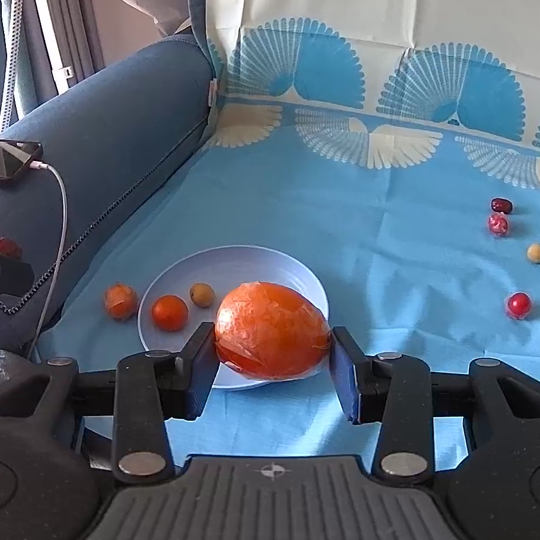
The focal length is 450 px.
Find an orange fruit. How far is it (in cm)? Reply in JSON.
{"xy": [270, 332], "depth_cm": 12.7}
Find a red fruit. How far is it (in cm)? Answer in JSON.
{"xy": [517, 305], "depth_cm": 43.2}
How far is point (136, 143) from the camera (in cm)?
62.1
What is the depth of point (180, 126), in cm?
73.0
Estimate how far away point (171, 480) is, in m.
0.06
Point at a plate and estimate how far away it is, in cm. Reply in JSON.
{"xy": [224, 268], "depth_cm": 51.7}
